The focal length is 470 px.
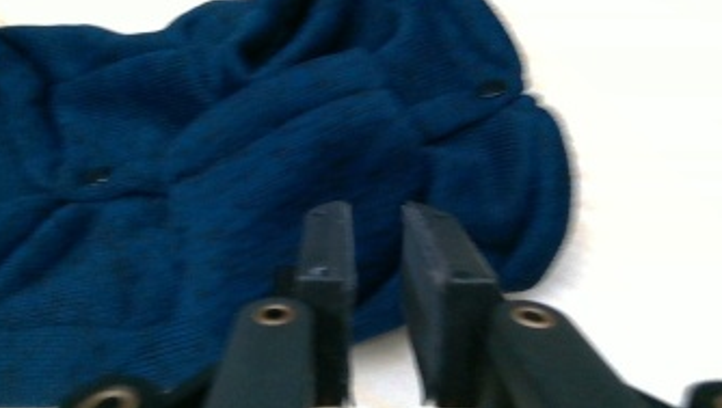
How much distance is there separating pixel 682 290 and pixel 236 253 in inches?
6.35

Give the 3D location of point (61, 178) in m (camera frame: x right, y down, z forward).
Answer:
(-0.128, -0.011, 0.192)

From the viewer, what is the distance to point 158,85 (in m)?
0.204

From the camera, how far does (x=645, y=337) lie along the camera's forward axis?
6.75 inches

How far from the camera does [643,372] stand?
165 mm

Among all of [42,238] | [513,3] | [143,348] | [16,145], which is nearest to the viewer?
[143,348]

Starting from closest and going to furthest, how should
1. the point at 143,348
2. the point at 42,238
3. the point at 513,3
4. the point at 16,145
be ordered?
the point at 143,348, the point at 42,238, the point at 16,145, the point at 513,3

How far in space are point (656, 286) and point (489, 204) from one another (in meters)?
0.070

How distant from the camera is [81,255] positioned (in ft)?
0.576

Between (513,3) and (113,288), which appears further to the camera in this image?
(513,3)

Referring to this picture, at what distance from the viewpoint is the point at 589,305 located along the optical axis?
0.178m

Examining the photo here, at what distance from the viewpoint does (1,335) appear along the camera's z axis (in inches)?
6.35

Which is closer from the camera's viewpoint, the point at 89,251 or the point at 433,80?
the point at 89,251

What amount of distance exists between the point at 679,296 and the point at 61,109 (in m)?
0.272

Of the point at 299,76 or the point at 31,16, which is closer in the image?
the point at 299,76

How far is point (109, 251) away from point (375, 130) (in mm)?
112

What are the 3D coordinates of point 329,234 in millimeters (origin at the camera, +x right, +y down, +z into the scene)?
(-6, 6, 87)

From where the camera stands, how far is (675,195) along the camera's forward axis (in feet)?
0.656

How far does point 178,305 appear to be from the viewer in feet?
0.531

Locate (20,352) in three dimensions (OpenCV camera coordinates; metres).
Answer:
(-0.120, 0.053, 0.157)

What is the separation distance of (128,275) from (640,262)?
0.194 meters

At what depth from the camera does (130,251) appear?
0.175 meters

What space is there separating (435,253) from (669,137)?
186mm
